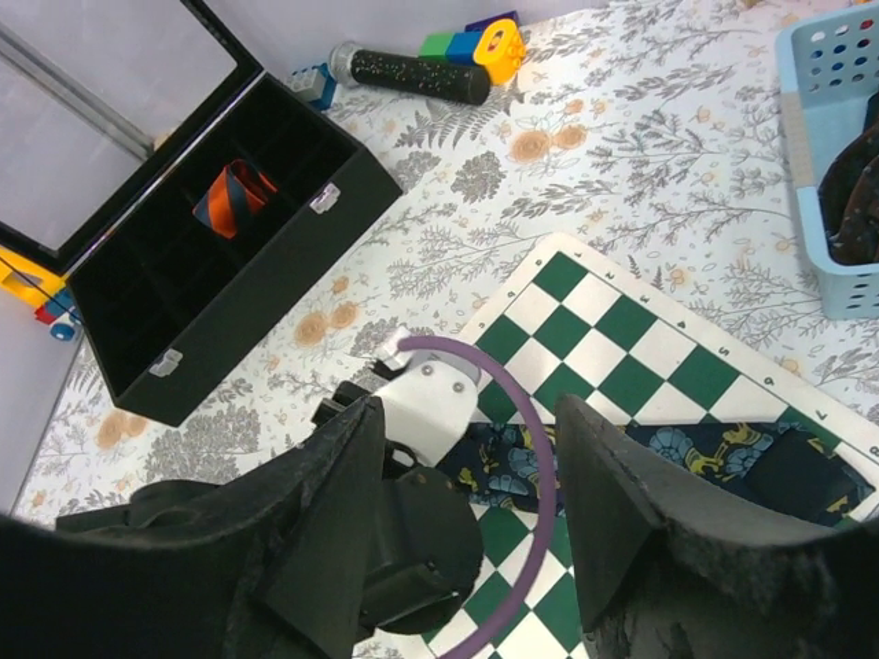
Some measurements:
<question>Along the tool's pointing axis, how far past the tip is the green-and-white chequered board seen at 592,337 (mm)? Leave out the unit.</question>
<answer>223</answer>
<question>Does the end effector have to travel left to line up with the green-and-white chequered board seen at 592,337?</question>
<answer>no</answer>
